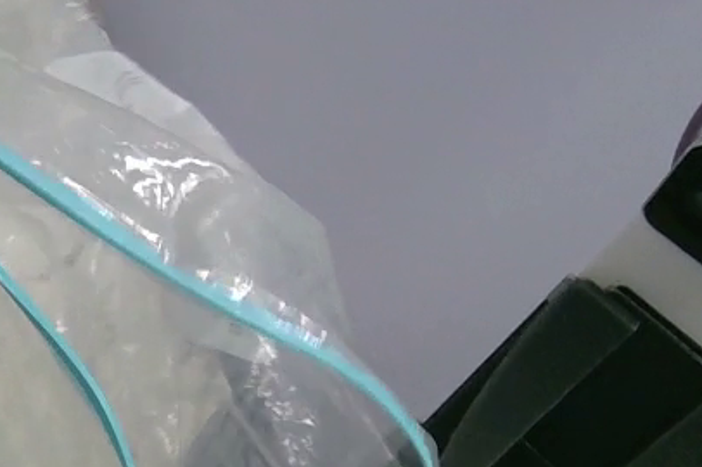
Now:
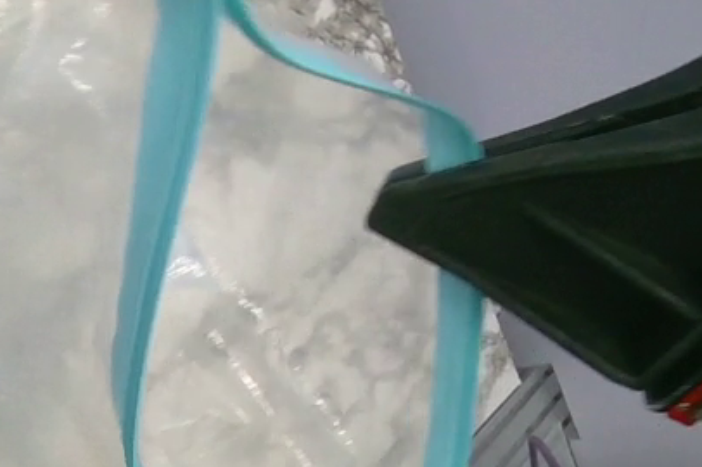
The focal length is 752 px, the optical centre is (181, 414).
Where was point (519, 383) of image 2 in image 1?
[231, 391]
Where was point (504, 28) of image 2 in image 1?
[215, 55]
